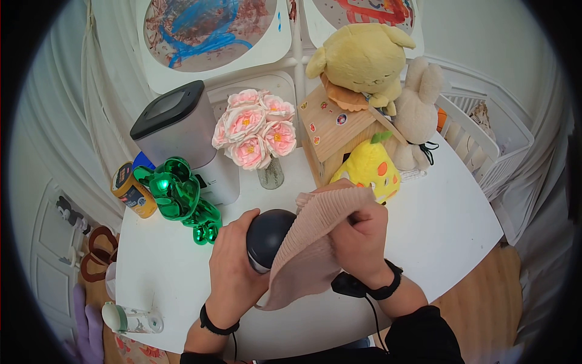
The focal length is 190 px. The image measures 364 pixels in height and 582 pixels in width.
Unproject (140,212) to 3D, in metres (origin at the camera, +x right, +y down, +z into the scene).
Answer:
(-0.540, 0.121, 0.473)

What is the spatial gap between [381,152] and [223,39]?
0.501m

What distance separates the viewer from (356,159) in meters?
0.378

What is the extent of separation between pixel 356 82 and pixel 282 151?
19.8 centimetres

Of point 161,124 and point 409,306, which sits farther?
point 161,124

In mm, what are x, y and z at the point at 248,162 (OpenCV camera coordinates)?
(-95, -31, 370)

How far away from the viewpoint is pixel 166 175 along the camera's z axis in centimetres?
29.3

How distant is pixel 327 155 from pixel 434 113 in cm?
29.9

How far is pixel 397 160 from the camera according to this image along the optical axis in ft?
1.586

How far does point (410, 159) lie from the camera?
0.464m

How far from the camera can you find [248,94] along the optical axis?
37.9cm

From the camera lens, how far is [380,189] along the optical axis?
15.54 inches

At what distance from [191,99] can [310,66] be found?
239 mm

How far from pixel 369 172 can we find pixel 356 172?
0.096 feet

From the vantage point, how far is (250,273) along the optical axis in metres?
0.205

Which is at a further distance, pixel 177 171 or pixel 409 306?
pixel 177 171

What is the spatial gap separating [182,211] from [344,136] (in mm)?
362

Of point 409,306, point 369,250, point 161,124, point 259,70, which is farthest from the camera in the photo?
point 259,70

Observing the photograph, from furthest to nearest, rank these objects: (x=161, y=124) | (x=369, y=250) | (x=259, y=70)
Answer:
(x=259, y=70)
(x=161, y=124)
(x=369, y=250)

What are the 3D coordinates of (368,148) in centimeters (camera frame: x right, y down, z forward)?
(14.7, -6.1, 35.9)

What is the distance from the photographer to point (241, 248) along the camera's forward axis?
0.202 metres

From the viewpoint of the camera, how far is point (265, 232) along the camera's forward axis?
21.0cm
